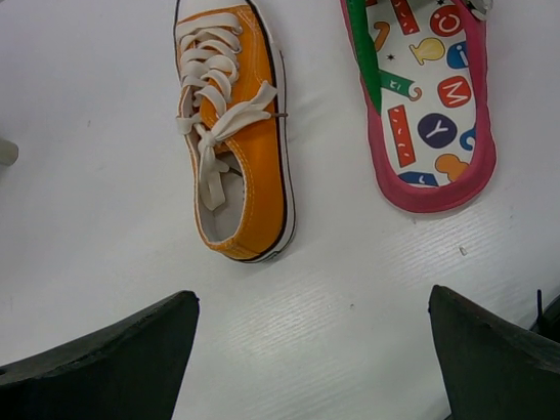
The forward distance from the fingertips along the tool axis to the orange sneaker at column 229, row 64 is 8.4 in.
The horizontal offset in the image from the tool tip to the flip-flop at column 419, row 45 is 2.9 in to the right.
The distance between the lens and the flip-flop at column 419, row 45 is 11.4 in.
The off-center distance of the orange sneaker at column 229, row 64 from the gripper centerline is 2.6 in to the left.
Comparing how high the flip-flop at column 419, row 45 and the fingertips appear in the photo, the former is higher.
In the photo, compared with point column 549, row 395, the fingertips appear higher.
